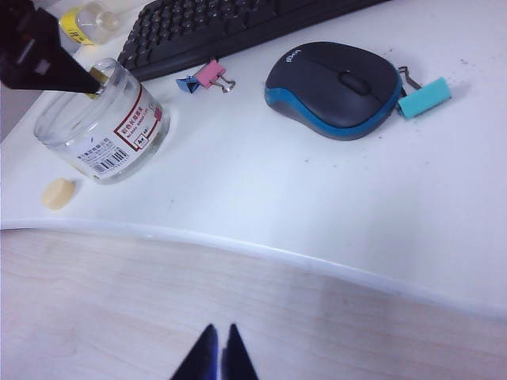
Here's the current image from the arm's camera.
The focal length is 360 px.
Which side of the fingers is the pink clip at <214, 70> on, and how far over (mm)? Left by 40 mm
